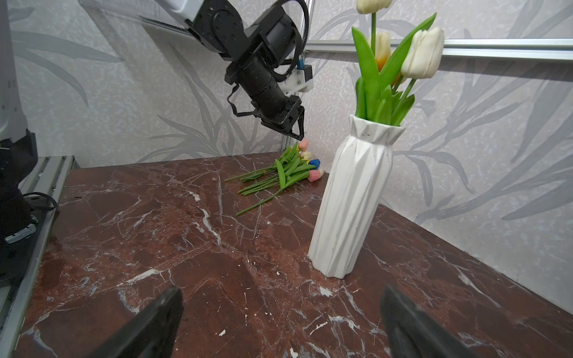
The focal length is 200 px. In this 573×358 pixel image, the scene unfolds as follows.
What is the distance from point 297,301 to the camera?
0.295m

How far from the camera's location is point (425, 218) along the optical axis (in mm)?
556

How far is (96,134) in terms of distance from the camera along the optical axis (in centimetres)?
56.5

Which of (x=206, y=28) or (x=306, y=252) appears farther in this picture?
(x=306, y=252)

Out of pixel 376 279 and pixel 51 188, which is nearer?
pixel 376 279

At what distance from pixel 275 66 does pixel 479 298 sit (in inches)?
20.73

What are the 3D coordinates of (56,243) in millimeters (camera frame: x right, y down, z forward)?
(-347, 91, 313)

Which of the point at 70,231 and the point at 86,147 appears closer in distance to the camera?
the point at 70,231

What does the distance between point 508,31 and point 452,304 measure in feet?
1.656

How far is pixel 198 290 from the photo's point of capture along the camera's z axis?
28.4 centimetres

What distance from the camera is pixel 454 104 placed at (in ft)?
1.578

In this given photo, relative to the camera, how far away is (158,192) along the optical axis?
1.552 feet

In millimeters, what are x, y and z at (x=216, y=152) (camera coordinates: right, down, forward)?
(-246, -102, 794)

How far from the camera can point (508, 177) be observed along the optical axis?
427 mm

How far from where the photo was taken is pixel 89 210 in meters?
0.386

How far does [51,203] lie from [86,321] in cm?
27.0

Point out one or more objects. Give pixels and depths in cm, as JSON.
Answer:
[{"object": "vase", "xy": [349, 202], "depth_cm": 28.3}]

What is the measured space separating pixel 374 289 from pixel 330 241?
11.2 cm
